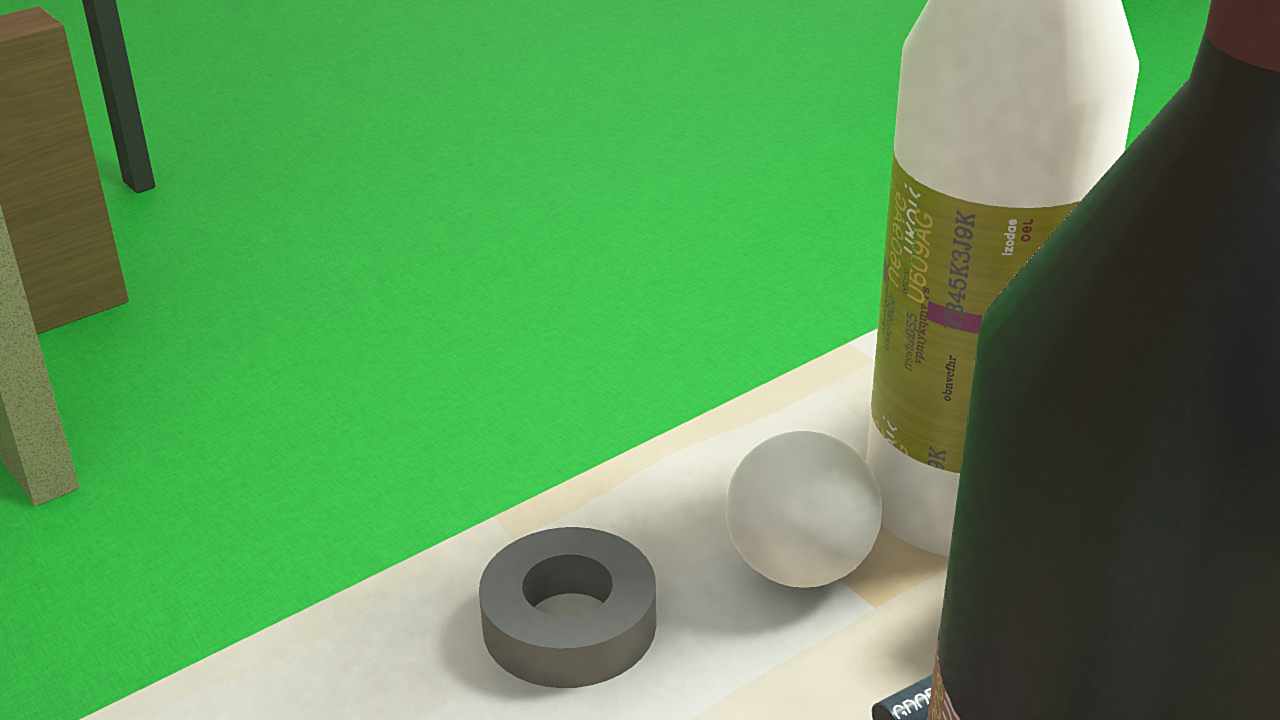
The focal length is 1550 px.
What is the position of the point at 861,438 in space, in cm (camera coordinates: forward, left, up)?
(64.6, -9.2, -3.3)

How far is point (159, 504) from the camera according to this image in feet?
6.350

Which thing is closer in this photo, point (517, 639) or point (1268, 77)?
point (1268, 77)

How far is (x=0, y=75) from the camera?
80.88 inches

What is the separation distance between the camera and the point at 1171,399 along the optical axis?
0.247 meters

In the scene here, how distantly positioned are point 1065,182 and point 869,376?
20.1 centimetres

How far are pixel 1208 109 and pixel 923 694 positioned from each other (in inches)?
11.89

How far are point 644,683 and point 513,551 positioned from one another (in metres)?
0.069

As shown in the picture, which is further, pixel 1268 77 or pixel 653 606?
pixel 653 606

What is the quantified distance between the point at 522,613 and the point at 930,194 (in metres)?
0.198

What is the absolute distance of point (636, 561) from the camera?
0.556 m

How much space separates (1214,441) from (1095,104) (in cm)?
26.0

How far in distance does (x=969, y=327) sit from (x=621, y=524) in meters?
0.160

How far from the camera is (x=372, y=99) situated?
2.911 meters

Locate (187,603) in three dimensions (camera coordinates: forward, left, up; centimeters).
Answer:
(178.7, 52.2, -28.1)

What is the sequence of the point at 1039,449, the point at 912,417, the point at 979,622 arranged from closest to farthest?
1. the point at 1039,449
2. the point at 979,622
3. the point at 912,417

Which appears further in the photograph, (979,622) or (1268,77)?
(979,622)

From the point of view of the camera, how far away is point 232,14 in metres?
3.269

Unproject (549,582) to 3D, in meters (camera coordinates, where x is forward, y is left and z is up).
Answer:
(0.565, 0.033, -0.081)

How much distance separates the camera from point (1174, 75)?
2.951 m

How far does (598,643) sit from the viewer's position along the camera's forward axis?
1.715 feet

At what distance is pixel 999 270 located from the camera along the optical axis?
51.2 cm

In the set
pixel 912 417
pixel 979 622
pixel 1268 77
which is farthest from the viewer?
pixel 912 417
